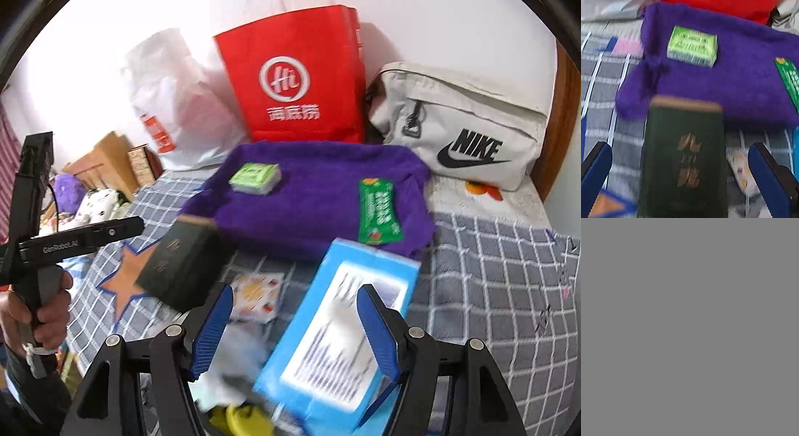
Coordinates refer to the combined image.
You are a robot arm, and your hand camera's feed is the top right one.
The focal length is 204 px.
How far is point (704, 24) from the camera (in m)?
0.36
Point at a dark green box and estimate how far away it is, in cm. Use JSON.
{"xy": [684, 158], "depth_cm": 17.2}
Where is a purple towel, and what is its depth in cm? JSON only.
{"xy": [730, 73], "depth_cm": 32.5}
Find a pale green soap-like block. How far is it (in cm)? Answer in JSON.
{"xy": [692, 45], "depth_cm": 30.1}
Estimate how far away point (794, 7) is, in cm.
36.8
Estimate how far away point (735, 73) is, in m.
0.33
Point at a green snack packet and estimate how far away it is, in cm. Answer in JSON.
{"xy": [796, 85], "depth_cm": 34.5}
